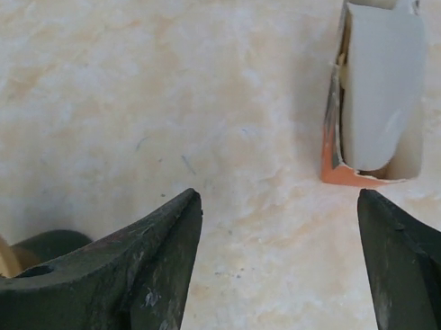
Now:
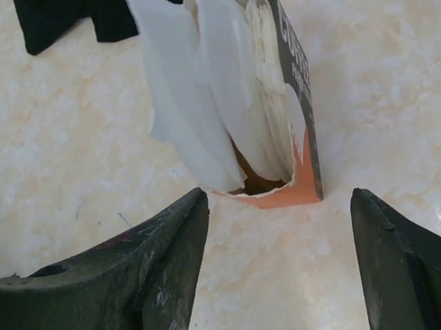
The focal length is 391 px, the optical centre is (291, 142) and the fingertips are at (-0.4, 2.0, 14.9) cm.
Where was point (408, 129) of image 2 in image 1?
out of view
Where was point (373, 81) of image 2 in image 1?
[439, 98]
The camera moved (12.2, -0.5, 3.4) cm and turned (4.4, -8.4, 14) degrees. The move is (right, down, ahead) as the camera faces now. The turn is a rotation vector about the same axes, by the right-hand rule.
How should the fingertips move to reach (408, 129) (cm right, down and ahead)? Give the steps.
Same point in image 1: out of view, so can't triangulate
Estimated depth ≈ 32.2 cm
Right of the camera = (x − centre x) × depth ÷ focal length = (408 − 291) × 32.2 ÷ 391 = 9.6 cm
Down from the camera = (y − centre y) × depth ÷ focal length = (129 − 142) × 32.2 ÷ 391 = -1.1 cm
Offset = (right, down, depth) − fingertips = (9.6, -1.1, 32.2) − (-0.4, 2.0, 14.9) = (10.0, -3.1, 17.3) cm
Between the fingers? no
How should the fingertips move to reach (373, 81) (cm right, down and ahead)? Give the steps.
Same point in image 1: (439, 98)
Lens distortion: small
Without the rotation = (439, 98) rotated by (-4.4, 8.4, -14) degrees = (494, 82)
Disparity in x = 494 − 373 = 121 px
Pixels from centre = 494 − 291 = 203 px
Depth = (focal length × move right − pixels from centre × move ahead) ÷ disparity = (391 × 12.2 − 203 × 3.4) ÷ 121 = (4770.2 − 690.2) ÷ 121 = 4080 ÷ 121 = 33.7 cm
Right of the camera = (x − centre x) × depth ÷ focal length = (373 − 291) × 33.7 ÷ 391 = 7.1 cm
Down from the camera = (y − centre y) × depth ÷ focal length = (81 − 142) × 33.7 ÷ 391 = -5.3 cm
Offset = (right, down, depth) − fingertips = (7.1, -5.3, 33.7) − (-0.4, 2.0, 14.9) = (7.5, -7.3, 18.8) cm
Between the fingers? no
